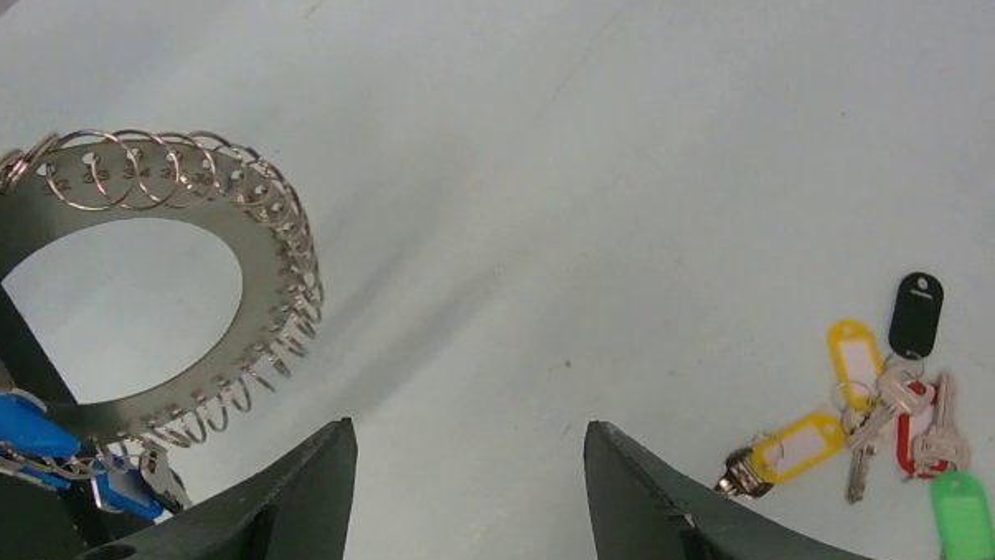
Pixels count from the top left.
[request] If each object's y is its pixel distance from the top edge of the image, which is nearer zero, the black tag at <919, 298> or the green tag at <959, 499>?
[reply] the black tag
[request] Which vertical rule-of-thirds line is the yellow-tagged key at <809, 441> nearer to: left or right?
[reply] right
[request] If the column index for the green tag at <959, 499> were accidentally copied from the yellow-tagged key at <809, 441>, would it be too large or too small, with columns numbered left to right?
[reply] too small
